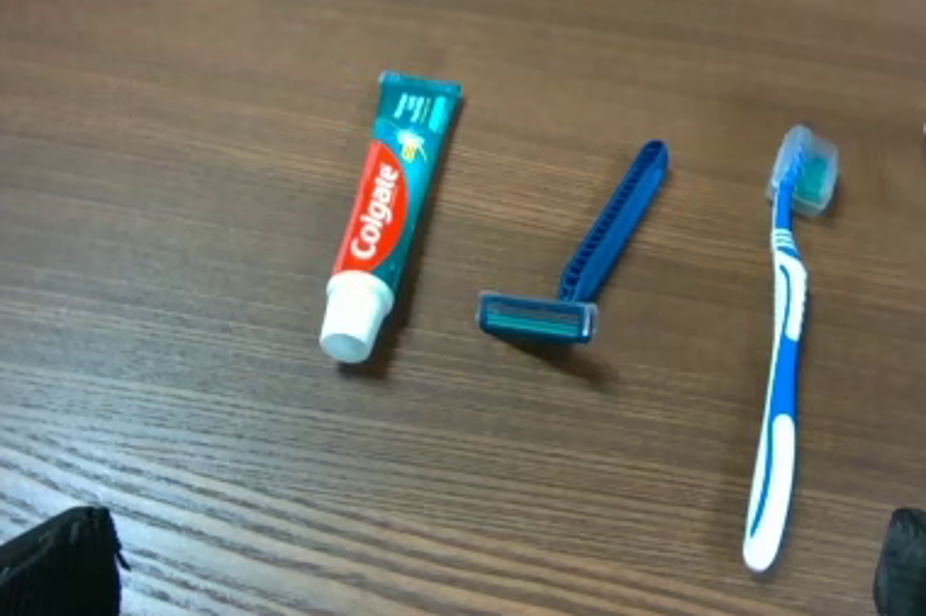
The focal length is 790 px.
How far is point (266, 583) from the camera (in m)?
0.21
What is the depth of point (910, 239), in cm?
31.2
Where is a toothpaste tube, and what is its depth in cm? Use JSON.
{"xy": [417, 103], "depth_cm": 31.9}
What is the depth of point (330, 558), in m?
0.21
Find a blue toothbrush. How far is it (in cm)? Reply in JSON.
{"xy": [802, 183], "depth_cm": 31.2}
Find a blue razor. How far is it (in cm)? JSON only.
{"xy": [559, 322], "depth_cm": 25.6}
